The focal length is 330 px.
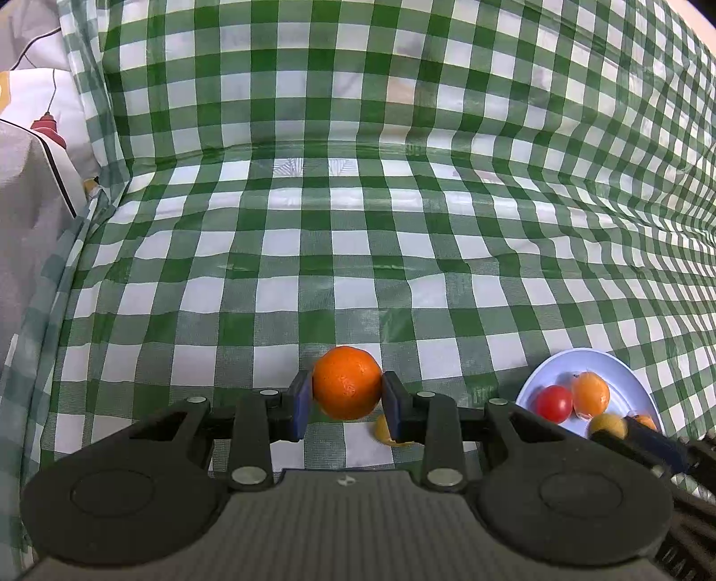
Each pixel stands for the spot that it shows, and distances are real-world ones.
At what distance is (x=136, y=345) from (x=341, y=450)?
6.63 inches

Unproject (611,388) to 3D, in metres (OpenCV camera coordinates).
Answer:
(0.240, 0.085, 0.226)

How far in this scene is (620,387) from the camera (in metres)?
0.222

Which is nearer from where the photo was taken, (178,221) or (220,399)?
(220,399)

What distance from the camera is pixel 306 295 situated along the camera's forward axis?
0.257 m

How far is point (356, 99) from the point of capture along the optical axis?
324 millimetres

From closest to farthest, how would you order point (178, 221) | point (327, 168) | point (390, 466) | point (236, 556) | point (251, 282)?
1. point (236, 556)
2. point (390, 466)
3. point (251, 282)
4. point (178, 221)
5. point (327, 168)

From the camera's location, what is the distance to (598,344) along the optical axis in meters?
0.260

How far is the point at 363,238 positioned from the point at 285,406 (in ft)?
0.721

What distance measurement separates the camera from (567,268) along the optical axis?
310 millimetres

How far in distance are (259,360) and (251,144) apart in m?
0.257

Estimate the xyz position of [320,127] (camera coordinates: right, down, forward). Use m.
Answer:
(-0.034, -0.192, 0.342)

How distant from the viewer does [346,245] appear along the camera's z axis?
29.2 cm

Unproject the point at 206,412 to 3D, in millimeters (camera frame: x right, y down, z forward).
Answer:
(-41, 34, 85)

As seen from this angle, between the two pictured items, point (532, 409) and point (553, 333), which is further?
point (553, 333)

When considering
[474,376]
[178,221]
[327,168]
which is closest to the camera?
[474,376]

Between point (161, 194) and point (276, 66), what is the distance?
187 mm

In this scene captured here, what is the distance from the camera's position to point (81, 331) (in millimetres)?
207

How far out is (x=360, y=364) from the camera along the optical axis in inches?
5.76

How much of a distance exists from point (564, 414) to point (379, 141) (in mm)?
343

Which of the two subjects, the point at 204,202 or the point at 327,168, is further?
the point at 327,168

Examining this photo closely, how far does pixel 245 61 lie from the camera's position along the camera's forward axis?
273 mm

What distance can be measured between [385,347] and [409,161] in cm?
24.1
